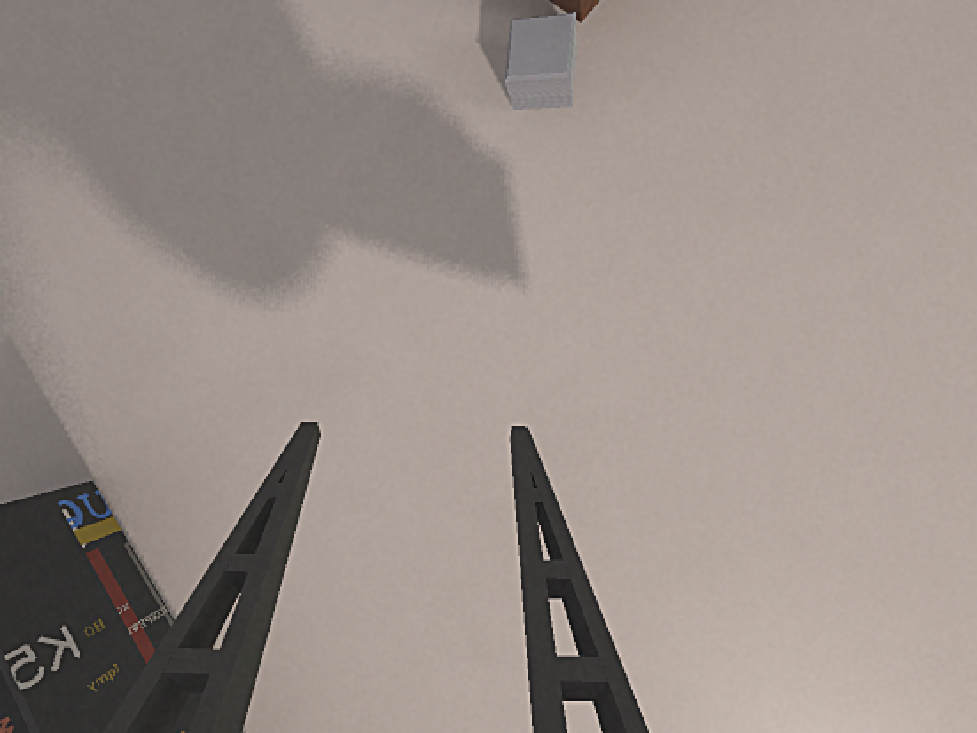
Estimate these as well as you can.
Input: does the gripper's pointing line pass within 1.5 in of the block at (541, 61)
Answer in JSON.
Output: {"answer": false}
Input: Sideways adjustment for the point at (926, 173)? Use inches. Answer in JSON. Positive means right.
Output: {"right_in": 5.4}
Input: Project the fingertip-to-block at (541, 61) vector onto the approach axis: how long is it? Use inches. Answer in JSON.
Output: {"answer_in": 3.3}
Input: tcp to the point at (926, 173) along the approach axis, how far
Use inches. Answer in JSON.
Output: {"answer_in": 2.1}
